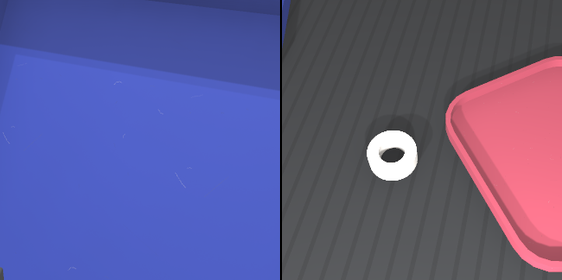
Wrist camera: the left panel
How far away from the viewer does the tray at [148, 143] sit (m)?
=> 0.245 meters, roughly.
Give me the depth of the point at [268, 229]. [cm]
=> Maybe 22.7 centimeters.
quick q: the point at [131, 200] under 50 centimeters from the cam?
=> yes
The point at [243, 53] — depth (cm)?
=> 24.1 centimeters.
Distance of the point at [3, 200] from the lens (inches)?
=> It's about 10.1 inches away.
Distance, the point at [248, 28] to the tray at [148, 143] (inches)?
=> About 3.6 inches apart.
